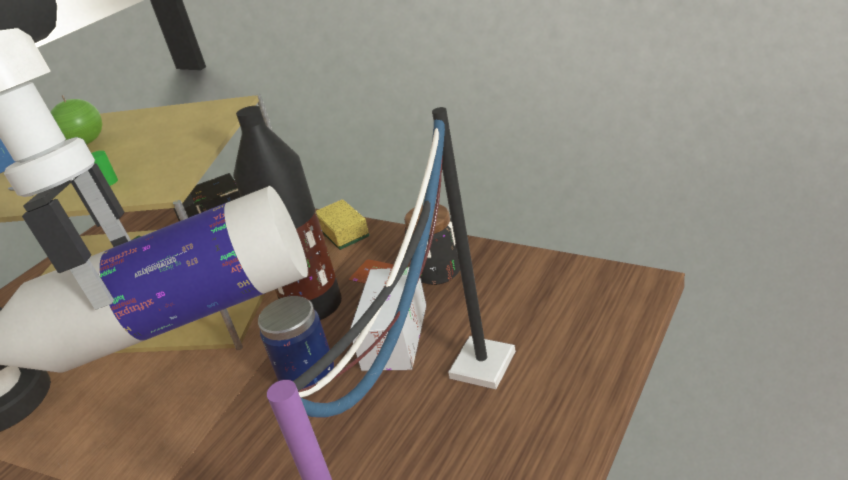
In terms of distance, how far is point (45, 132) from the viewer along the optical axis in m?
0.567

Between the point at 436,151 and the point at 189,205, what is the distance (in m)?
0.729

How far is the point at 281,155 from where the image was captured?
2.923 ft

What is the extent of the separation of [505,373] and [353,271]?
33.2 centimetres

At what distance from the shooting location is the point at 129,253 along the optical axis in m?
0.607

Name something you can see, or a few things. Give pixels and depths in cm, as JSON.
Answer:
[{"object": "sponge", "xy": [342, 224], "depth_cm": 114.7}]

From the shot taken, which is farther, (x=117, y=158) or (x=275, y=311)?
(x=117, y=158)

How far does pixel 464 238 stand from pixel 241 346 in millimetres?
400

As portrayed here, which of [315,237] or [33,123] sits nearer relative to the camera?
[33,123]

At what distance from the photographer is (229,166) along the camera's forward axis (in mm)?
2984

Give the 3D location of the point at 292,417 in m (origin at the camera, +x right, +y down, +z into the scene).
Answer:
(-0.097, 0.131, 0.522)

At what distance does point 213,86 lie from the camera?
3858mm

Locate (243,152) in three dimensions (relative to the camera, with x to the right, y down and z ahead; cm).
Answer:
(-22.5, -10.9, 88.4)

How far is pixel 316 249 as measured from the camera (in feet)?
3.164

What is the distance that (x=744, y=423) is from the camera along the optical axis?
1500 mm

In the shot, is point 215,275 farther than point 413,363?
No

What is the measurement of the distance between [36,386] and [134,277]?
1.593ft

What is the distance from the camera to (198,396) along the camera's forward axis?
3.036ft
